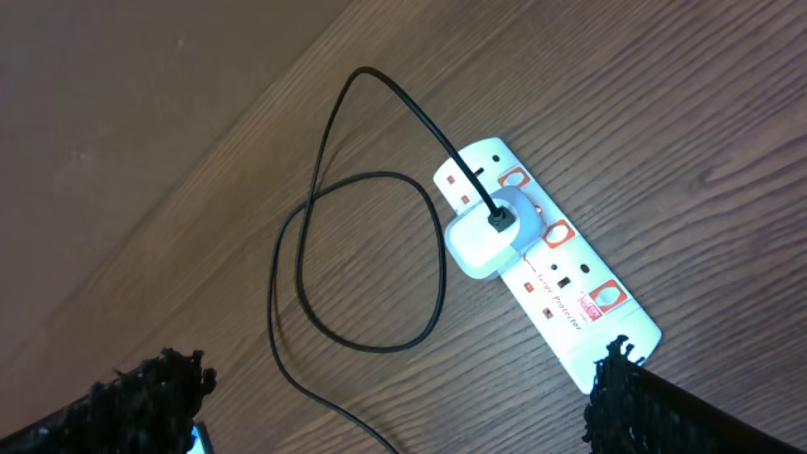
**Question:** If the gripper were to line up with the adapter seen at <486, 242>, would it shift left or right?
**Answer:** right

**Question:** remaining fingertip advance to the adapter seen at <486, 242>?
**Answer:** About 7 inches, forward only.

**Question:** I'm aiming for the socket seen at <552, 262>: left or right from here?
**Answer:** right

**Question:** Estimate how much forward motion is left before the fingertips draw level with the socket seen at <552, 262>.
**Answer:** The socket seen at <552, 262>: 7 inches.

